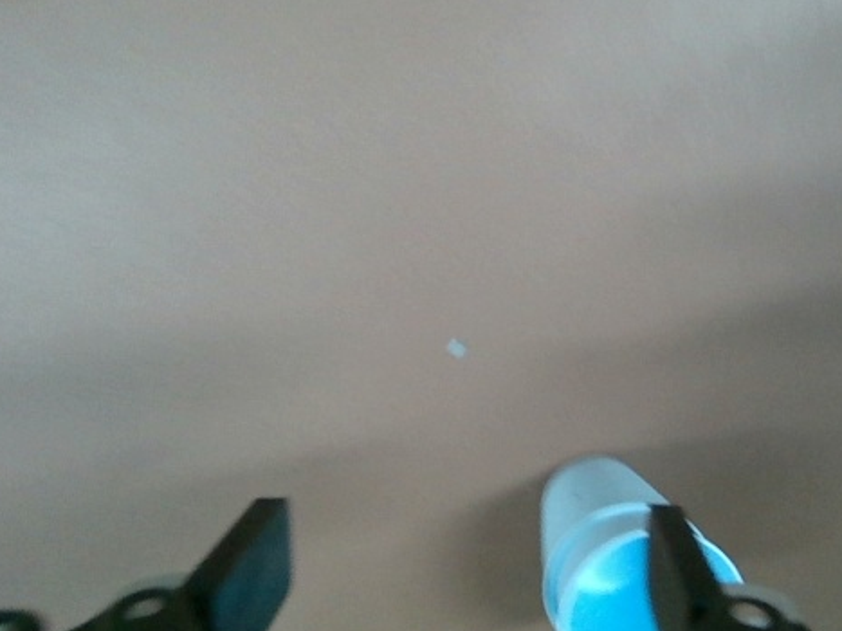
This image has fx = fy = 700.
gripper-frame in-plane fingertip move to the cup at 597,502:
5 centimeters right, 5 centimeters down
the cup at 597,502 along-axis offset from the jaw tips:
15 centimeters
